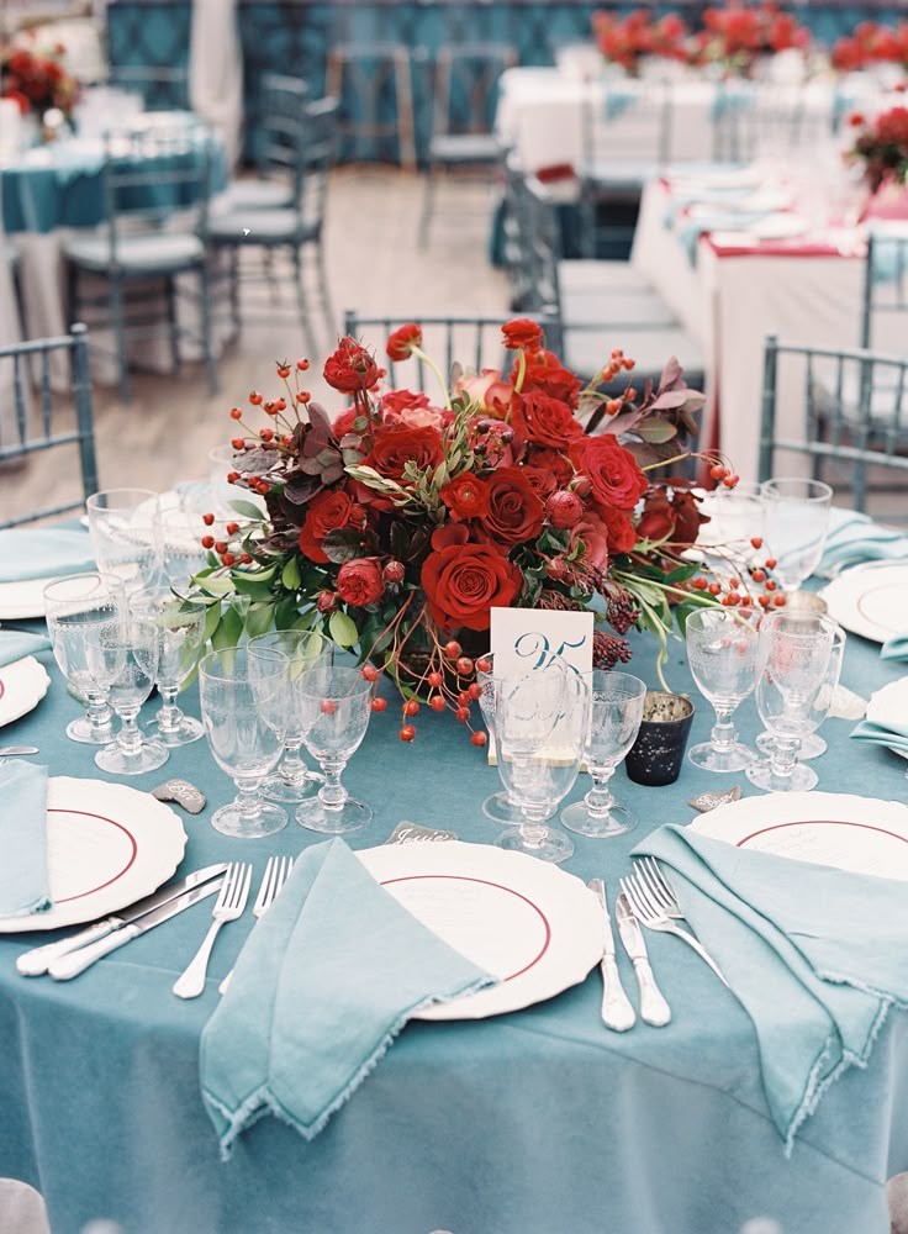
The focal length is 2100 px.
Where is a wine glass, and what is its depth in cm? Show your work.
Pixel: (246, 733)
Endpoints: (241, 647), (251, 837)
Size in pixels = sqrt((251 - 241)^2 + (837 - 647)^2) = 190 px
Actual size ≈ 17.0 cm
Depth = focal length * actual size / size in pixels = 2100 * 17.0 / 190 = 187.9 cm
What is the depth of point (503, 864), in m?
1.818
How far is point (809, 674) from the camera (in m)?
1.963
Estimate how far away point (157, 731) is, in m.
2.093
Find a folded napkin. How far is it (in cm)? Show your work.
Pixel: (320, 997)
Endpoints: (218, 1138), (391, 896)
Size in pixels = sqrt((391 - 218)^2 + (1138 - 896)^2) = 297 px
Actual size ≈ 23.3 cm
Depth = focal length * actual size / size in pixels = 2100 * 23.3 / 297 = 164.7 cm
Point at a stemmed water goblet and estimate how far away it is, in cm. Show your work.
Pixel: (542, 753)
Endpoints: (534, 854), (547, 669)
Size in pixels = sqrt((547 - 534)^2 + (854 - 669)^2) = 185 px
Actual size ≈ 16.3 cm
Depth = focal length * actual size / size in pixels = 2100 * 16.3 / 185 = 185.0 cm
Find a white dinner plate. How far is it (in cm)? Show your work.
Pixel: (495, 919)
Endpoints: (364, 850), (589, 971)
Size in pixels = sqrt((589 - 364)^2 + (971 - 850)^2) = 255 px
Actual size ≈ 21.4 cm
Depth = focal length * actual size / size in pixels = 2100 * 21.4 / 255 = 176.2 cm
